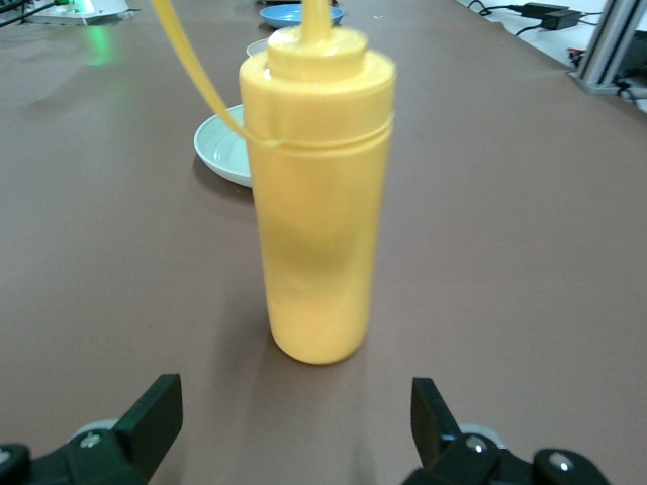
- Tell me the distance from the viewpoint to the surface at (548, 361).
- ~24.0cm.
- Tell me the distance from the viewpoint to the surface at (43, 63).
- ~68.7cm.
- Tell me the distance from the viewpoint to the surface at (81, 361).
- ~23.7cm.
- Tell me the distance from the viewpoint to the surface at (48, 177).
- ~39.7cm.
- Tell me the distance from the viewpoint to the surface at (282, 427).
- ~20.8cm.
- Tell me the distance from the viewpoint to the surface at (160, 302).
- ~27.4cm.
